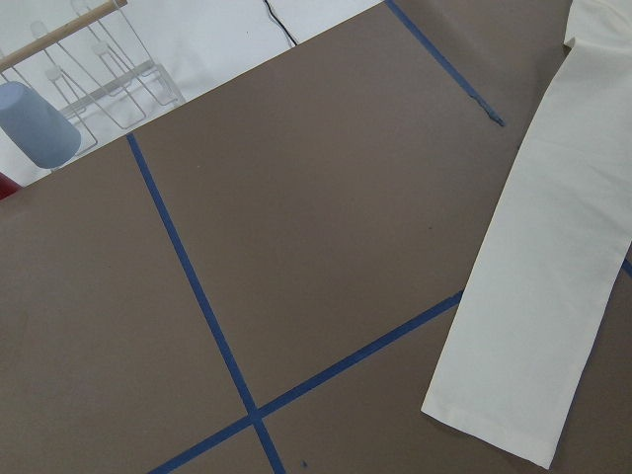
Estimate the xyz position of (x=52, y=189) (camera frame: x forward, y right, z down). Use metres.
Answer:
(0.595, -0.342, -0.066)

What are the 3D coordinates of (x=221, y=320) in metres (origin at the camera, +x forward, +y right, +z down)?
(0.499, -0.103, 0.088)

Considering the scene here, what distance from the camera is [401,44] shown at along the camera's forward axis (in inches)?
23.96

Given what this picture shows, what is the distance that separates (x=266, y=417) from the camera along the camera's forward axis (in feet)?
1.497

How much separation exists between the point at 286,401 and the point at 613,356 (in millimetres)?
317

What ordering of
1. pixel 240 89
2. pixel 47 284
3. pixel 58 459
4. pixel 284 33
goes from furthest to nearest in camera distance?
pixel 284 33, pixel 240 89, pixel 47 284, pixel 58 459

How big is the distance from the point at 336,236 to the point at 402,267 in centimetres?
8.1

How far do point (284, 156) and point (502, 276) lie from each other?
286mm

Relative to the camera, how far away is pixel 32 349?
1.692 ft

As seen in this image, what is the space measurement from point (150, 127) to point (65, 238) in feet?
0.583

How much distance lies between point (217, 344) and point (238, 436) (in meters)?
0.095

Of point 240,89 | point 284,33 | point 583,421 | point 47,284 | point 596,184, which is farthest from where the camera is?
point 284,33

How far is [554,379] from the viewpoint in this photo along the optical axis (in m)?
0.434

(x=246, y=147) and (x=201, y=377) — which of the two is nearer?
(x=201, y=377)

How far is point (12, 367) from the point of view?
510mm

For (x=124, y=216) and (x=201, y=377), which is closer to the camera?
(x=201, y=377)

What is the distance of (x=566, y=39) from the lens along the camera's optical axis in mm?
578

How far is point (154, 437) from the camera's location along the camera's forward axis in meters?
0.462

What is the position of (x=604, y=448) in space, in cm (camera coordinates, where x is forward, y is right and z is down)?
(40.7, 25.7, 18.7)

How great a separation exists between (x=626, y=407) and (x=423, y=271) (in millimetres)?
220

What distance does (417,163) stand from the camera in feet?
1.771

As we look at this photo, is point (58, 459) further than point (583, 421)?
Yes

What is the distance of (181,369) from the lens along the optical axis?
0.485 meters
